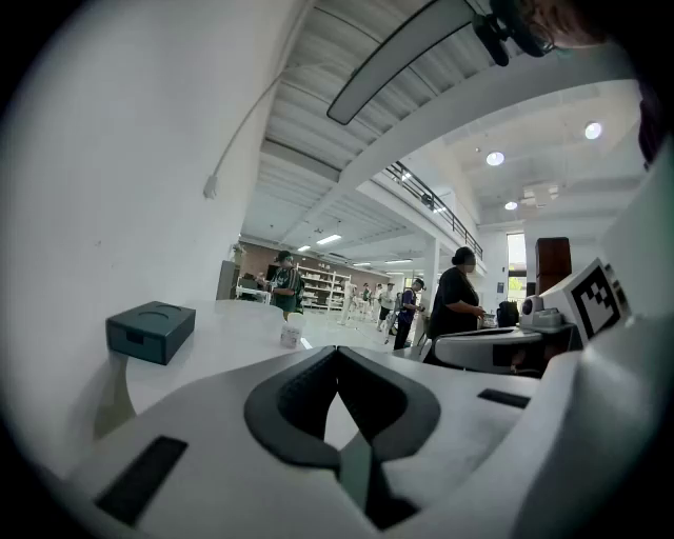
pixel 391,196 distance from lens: 2.4m
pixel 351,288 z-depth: 4.9m
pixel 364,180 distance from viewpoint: 1.9m
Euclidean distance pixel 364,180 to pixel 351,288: 3.5m
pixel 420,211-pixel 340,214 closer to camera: pixel 420,211
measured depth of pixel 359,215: 3.4m
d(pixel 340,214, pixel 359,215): 0.4m
